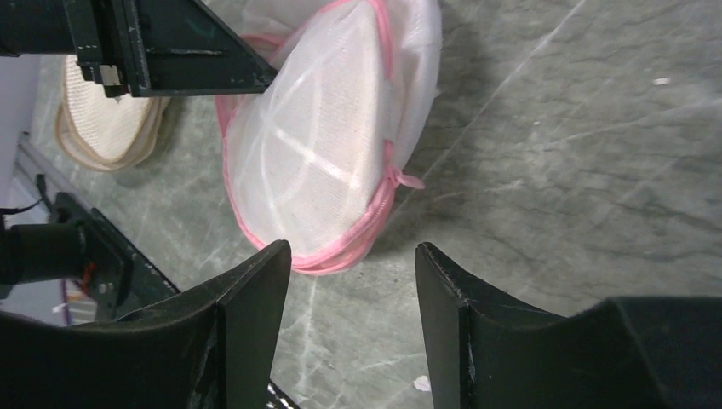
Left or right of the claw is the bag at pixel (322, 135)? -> Left
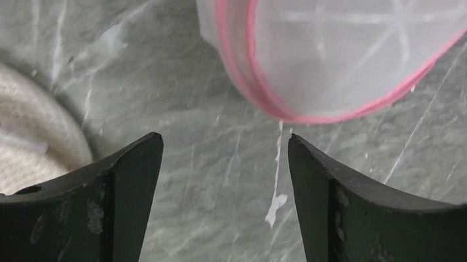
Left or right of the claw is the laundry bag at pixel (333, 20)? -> Right
